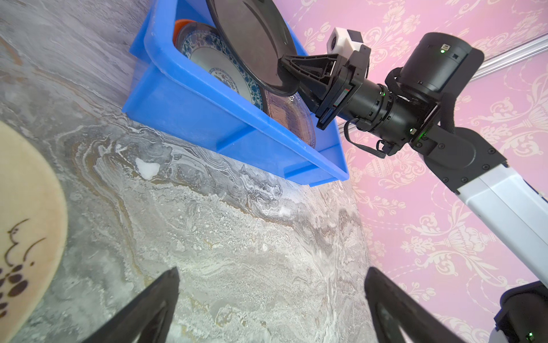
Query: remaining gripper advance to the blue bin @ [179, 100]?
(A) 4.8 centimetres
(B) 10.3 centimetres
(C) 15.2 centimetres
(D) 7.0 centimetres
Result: B
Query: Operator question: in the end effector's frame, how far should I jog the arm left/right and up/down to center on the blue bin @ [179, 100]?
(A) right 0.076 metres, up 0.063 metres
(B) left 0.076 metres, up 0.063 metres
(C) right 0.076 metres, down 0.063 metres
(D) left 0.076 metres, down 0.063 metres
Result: B
